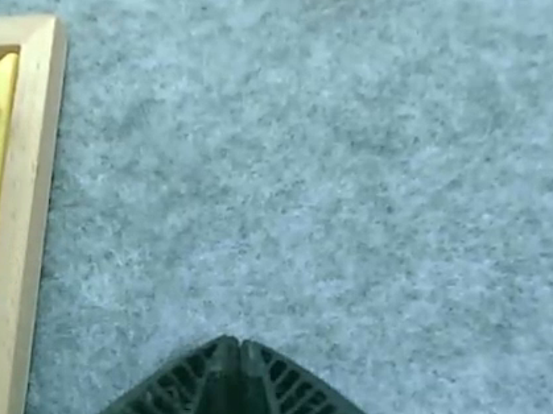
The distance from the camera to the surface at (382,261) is 0.148 meters.
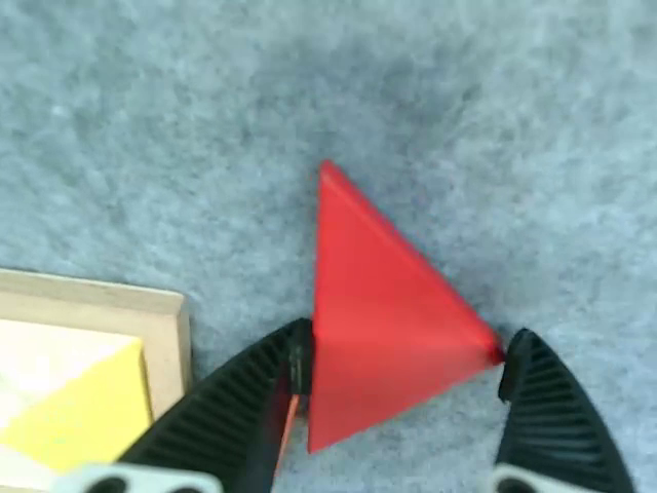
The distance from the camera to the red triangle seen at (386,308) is 0.103 meters.
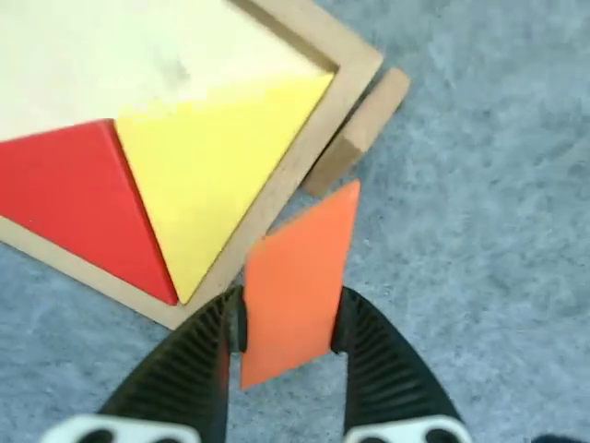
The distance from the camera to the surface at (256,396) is 0.177 meters.
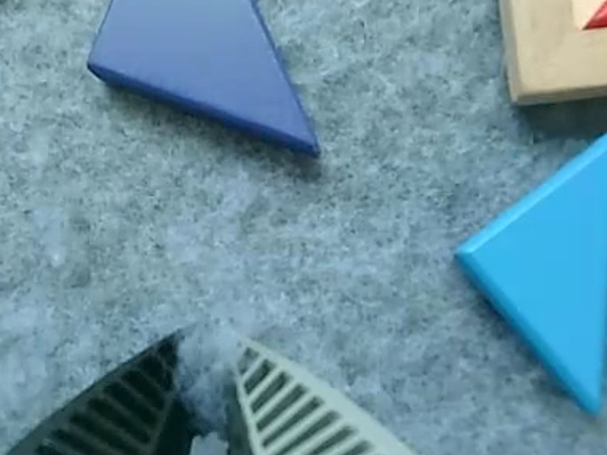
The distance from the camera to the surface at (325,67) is 0.137 meters.
